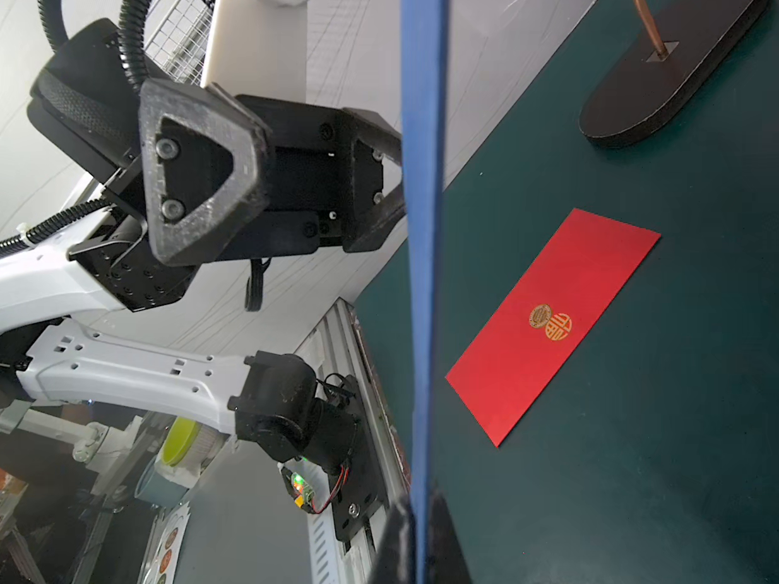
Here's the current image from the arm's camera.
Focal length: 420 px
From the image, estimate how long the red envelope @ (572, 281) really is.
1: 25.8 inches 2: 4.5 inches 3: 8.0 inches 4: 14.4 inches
3
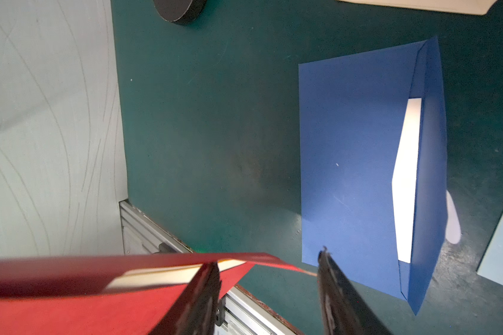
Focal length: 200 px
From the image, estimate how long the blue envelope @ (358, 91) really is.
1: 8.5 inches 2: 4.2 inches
1
